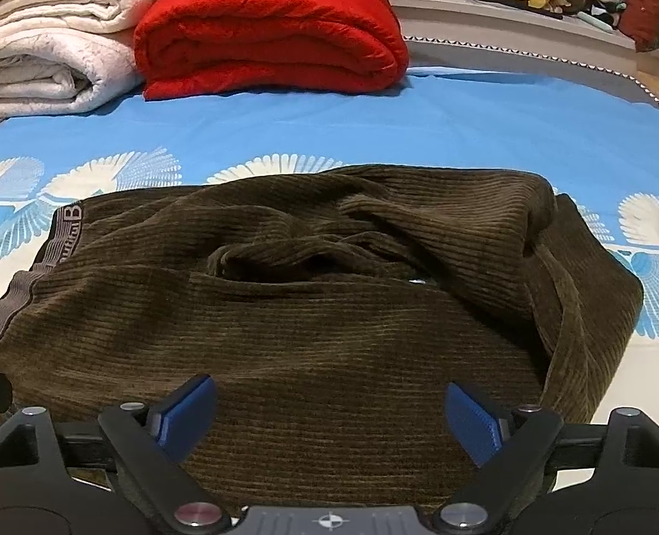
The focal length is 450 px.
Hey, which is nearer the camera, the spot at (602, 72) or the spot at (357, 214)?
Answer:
spot at (357, 214)
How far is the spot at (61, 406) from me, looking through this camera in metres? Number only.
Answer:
0.317
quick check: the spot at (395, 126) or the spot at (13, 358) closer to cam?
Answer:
spot at (13, 358)
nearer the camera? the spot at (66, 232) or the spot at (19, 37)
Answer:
spot at (66, 232)
